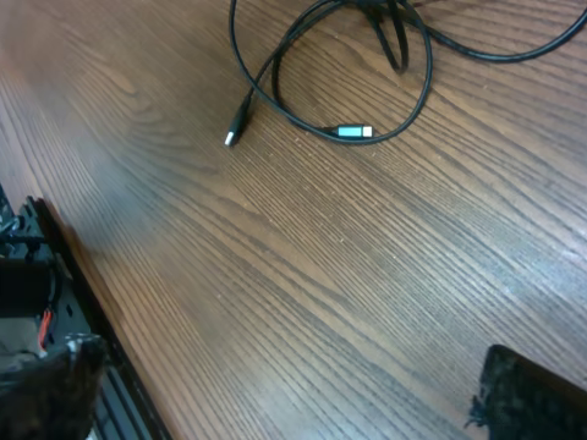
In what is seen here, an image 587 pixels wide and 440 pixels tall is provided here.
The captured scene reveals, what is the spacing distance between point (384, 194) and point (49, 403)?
0.829 feet

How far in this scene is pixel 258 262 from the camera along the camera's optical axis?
1.116 ft

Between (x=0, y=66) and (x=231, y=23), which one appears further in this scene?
(x=0, y=66)

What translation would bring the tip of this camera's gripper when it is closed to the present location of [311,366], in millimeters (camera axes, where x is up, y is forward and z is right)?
(-76, 204, 13)

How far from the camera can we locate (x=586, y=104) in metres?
0.24

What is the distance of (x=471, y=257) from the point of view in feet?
0.84

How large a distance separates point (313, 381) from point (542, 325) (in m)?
0.16

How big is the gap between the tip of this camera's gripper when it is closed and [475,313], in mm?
194

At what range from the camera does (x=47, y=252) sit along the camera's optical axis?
45.8cm

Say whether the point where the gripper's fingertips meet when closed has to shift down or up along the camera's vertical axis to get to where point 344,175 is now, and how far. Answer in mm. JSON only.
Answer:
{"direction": "up", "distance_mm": 70}

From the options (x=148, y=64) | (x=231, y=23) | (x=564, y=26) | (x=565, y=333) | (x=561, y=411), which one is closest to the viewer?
(x=561, y=411)

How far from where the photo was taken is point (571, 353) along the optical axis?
0.22 metres

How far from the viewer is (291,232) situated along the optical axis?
0.33m

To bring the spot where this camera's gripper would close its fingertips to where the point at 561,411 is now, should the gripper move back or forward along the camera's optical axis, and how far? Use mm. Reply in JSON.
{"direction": "back", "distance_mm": 28}

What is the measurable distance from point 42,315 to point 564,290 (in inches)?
19.12

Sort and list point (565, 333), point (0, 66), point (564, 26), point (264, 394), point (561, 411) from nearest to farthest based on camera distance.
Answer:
point (561, 411) → point (565, 333) → point (564, 26) → point (264, 394) → point (0, 66)

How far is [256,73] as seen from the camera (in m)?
0.38

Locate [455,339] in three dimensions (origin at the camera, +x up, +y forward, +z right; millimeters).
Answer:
(-76, 252, 103)

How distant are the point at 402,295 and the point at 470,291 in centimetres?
4.3

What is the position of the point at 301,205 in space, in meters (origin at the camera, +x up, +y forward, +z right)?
(0.012, 0.329, 0.006)

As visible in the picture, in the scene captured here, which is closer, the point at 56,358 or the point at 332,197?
the point at 56,358

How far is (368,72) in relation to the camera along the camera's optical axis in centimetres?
31.9

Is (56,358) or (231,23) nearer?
(56,358)

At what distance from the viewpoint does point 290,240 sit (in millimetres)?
329

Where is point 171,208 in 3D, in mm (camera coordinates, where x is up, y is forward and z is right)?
(12, 407, -125)

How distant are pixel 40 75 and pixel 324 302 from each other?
602mm

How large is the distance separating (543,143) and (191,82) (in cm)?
34.0
